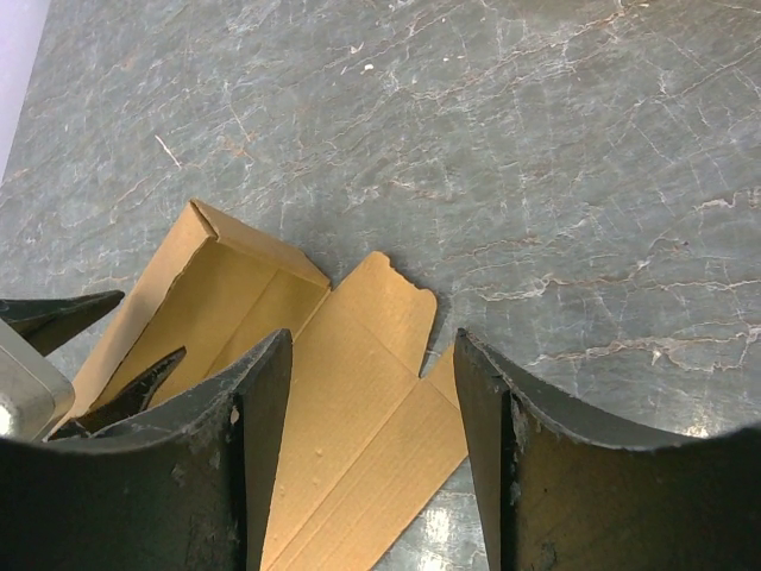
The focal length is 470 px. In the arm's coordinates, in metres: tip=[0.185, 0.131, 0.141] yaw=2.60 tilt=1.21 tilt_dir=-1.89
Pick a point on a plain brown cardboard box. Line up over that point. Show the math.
Plain brown cardboard box: at (373, 439)
Going straight down, the gripper lands at: (491, 371)
Error right in the image ≈ -0.077 m
Error up in the image ≈ -0.037 m
Image right, in the arm's axes = (cos(yaw), sin(yaw)) = (cos(2.60), sin(2.60)) = (-0.857, 0.516)
Image up, in the arm's axes = (-sin(yaw), cos(yaw)) = (-0.516, -0.857)
Move = error right × image right + error up × image up = -0.077 × (-0.857, 0.516) + (-0.037) × (-0.516, -0.857) = (0.085, -0.008) m
Target = tip + move = (0.185, 0.131) + (0.085, -0.008) = (0.270, 0.123) m
Length of the move = √(0.085² + (-0.008)²) = 0.085 m
Already lined up (within 0.02 m)? 0.085 ≥ 0.02, so no
